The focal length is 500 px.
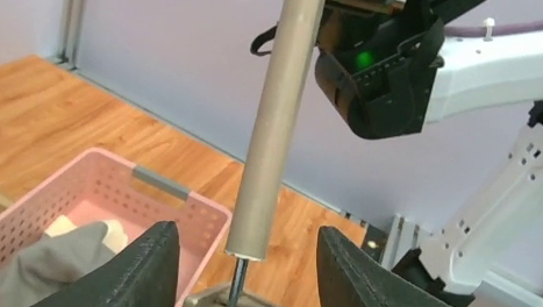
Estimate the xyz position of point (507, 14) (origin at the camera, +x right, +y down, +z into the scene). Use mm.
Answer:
(335, -198, 734)

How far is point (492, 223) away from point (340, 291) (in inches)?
18.28

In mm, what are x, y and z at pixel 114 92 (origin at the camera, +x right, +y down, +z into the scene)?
(-327, -126, 1031)

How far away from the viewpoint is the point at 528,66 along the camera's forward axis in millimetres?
389

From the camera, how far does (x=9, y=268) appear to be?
0.471 m

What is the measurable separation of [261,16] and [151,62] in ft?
0.812

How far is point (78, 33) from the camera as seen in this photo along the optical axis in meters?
1.001

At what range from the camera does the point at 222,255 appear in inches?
26.83

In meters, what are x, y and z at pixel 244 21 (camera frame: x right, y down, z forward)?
(-0.049, -0.231, 0.887)

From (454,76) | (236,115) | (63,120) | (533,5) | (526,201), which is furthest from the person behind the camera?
(236,115)

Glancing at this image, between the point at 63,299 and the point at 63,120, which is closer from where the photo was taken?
the point at 63,299

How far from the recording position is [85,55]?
1.024 meters

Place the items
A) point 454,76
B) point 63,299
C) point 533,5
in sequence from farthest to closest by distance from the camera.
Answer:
point 533,5 → point 454,76 → point 63,299

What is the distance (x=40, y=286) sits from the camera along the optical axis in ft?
1.613

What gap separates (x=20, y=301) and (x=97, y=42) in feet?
2.137

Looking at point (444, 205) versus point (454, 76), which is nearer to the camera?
point (454, 76)

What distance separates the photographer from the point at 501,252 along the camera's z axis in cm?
54.0

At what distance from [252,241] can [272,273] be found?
0.585m

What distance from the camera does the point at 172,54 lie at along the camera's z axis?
95.8cm

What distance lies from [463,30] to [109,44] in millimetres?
780

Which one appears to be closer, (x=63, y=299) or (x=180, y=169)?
(x=63, y=299)

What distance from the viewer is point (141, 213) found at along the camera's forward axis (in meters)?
0.665

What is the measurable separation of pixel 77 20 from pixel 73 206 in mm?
490
